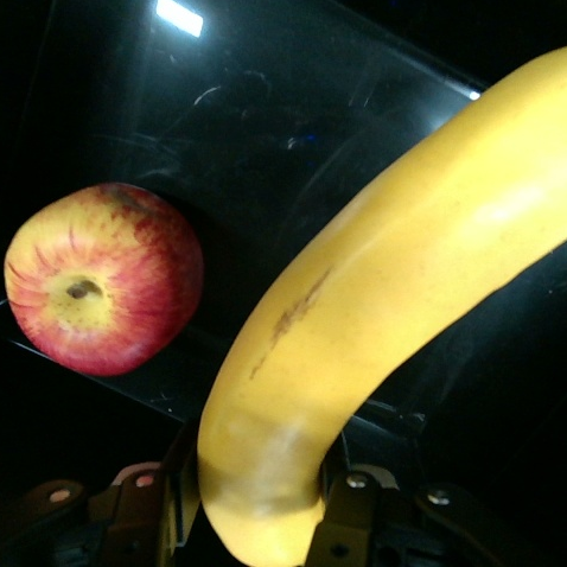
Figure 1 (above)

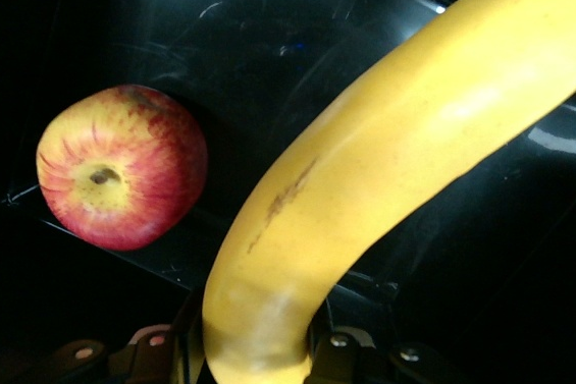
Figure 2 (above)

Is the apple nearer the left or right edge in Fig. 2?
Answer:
Left.
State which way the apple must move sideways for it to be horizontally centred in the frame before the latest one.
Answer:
Right.
